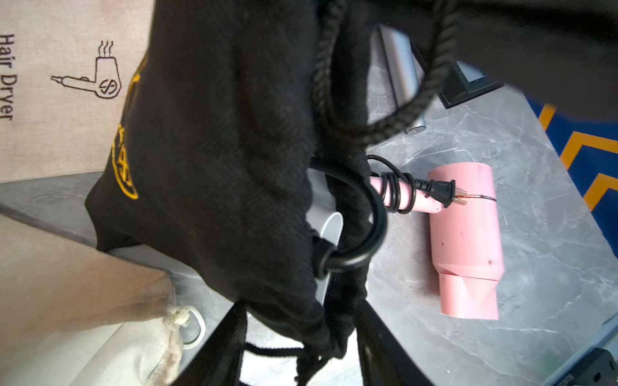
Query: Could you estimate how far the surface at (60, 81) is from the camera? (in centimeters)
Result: 22.5 centimeters
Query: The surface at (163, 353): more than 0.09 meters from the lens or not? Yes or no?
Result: yes
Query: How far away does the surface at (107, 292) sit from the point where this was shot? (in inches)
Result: 7.5 inches
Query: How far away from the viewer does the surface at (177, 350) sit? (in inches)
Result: 7.3 inches
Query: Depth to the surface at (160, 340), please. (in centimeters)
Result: 19.1 centimeters
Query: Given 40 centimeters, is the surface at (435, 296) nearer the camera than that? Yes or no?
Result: yes
